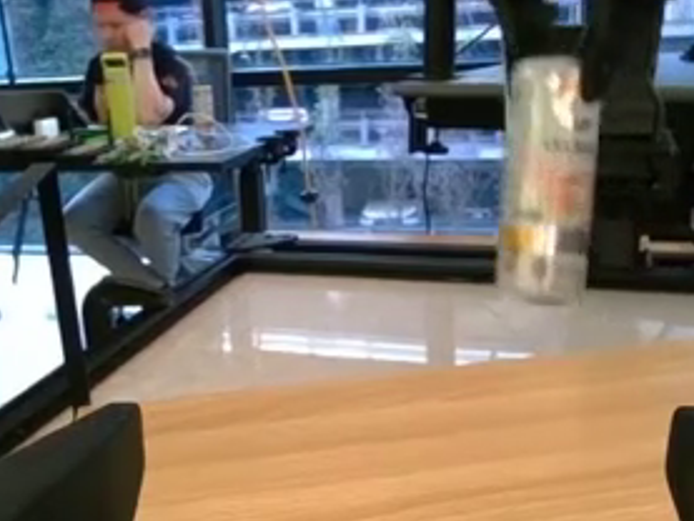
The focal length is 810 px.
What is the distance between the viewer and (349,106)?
3.23m

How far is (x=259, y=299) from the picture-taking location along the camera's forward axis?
739 millimetres

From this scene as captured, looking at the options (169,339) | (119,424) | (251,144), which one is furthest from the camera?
(251,144)

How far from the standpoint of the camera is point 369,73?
10.595 feet

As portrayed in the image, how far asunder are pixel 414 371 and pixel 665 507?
0.17 metres

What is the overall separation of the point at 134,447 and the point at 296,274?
707 mm

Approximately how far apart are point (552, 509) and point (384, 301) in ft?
1.30

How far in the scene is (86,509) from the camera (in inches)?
3.38

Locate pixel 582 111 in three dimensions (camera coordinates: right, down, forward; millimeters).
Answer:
(146, -92, 520)

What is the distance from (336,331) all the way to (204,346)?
0.11m

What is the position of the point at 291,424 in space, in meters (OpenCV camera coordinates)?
(-0.028, 0.083, 0.408)

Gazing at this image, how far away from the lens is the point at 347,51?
324.8 cm

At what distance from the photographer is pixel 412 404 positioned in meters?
0.43

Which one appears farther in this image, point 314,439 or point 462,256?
point 462,256

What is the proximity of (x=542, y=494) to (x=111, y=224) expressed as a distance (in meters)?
2.72

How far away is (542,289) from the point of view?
1.777ft

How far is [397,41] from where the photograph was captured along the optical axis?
3243 millimetres

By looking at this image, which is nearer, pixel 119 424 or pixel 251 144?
pixel 119 424

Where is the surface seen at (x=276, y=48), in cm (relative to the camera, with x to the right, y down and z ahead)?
(-28.5, -83.8, 326.5)

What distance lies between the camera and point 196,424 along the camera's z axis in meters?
0.41

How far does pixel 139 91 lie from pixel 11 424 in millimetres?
2053

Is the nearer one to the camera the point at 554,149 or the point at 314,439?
the point at 314,439

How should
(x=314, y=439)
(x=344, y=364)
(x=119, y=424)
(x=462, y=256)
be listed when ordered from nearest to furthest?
1. (x=119, y=424)
2. (x=314, y=439)
3. (x=344, y=364)
4. (x=462, y=256)
